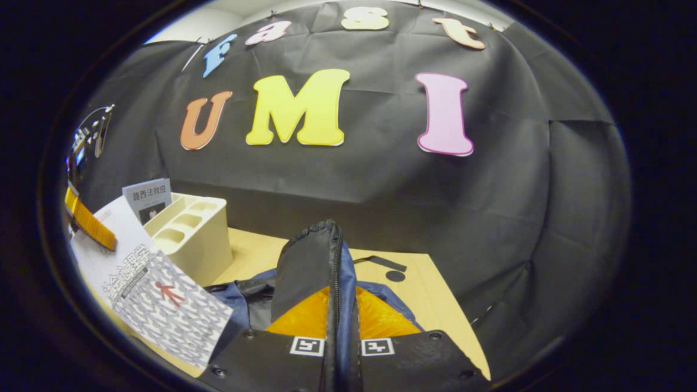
The surface at (364, 186) and the surface at (185, 176) differ in depth, and the closer of them is the surface at (364, 186).
The distance between the lens and the surface at (232, 138) is sixty-two centimetres.
The range from the camera to the surface at (482, 135) is forty-six centimetres.
The surface at (495, 259) is at a depth of fifty-three centimetres.
The depth of the surface at (223, 100) is sixty centimetres.
The surface at (281, 112) is at a depth of fifty-eight centimetres.
The surface at (223, 100) lies at a distance from the surface at (495, 259) of about one hundred twenty-seven centimetres.
Going straight from the surface at (281, 112) to the surface at (482, 135) covers sixty-four centimetres.
